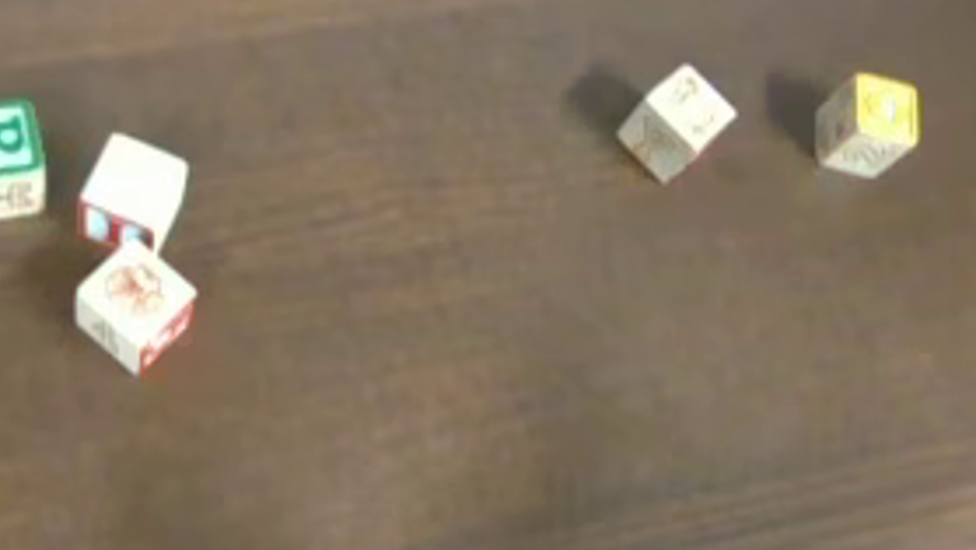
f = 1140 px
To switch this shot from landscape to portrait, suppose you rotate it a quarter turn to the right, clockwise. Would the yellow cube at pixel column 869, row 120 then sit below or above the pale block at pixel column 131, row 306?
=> Below
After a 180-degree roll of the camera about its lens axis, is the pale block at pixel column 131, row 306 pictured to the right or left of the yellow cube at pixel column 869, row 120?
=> Right
